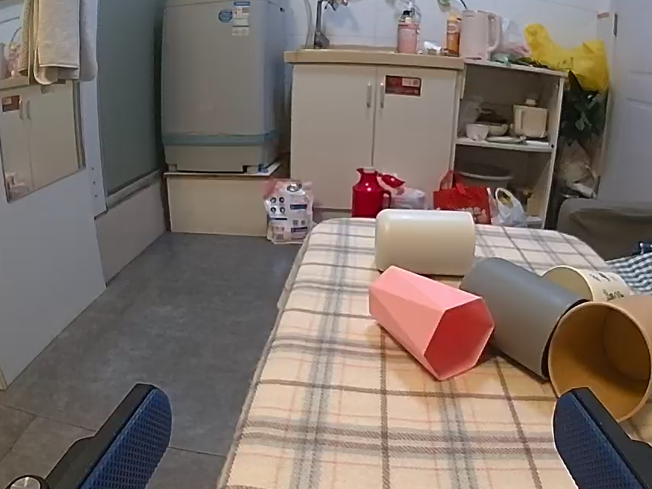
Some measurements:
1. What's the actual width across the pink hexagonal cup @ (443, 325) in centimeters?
About 5.9 cm
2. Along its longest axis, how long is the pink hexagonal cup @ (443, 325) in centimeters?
About 10.5 cm
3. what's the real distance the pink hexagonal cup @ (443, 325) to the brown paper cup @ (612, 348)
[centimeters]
About 15.7 cm
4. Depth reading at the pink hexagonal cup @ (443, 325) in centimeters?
About 32.3 cm
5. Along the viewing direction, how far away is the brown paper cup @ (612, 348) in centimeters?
About 34.7 cm
